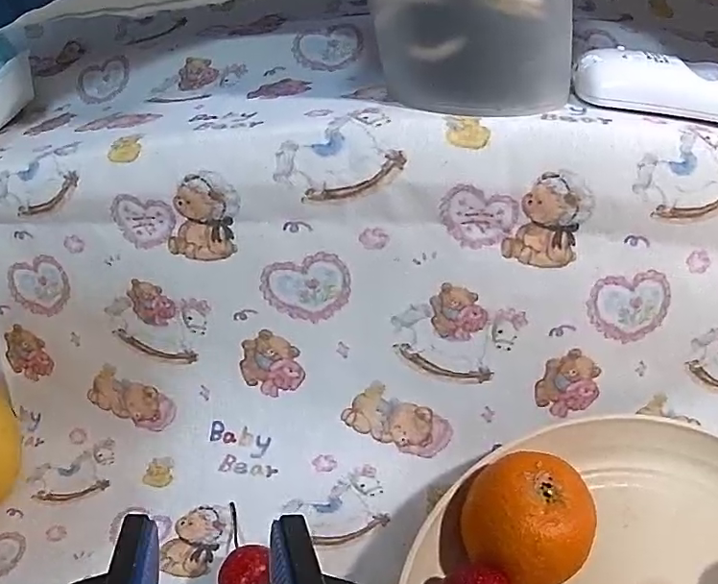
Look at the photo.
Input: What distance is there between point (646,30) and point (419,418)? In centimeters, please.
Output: Somewhere around 24.9 cm.
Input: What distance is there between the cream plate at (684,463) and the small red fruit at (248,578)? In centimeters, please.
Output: Somewhere around 19.2 cm.
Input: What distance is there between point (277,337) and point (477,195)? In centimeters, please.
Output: Somewhere around 10.4 cm.
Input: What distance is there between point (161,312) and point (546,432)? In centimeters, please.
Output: Somewhere around 17.4 cm.
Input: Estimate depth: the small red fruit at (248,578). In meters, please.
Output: Close to 0.186 m.
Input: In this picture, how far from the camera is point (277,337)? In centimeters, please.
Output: Depth: 25.2 cm.
